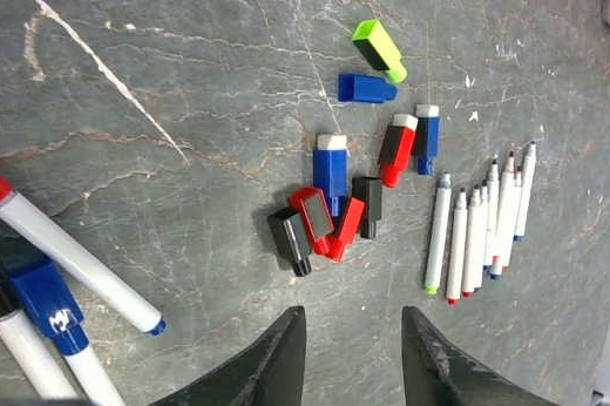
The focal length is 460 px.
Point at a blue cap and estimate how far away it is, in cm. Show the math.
Position in the image: (48, 300)
Endpoints: (28, 265), (76, 352)
Size in pixels = sqrt((76 - 28)^2 + (352 - 265)^2) = 99 px
Real size ≈ 3.4 cm
Distance from the camera = focal length * real size / size in pixels = 460 * 3.4 / 99 = 15.8 cm
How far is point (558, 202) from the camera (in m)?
0.461
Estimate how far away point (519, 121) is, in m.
0.366
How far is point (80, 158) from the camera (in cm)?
15.5
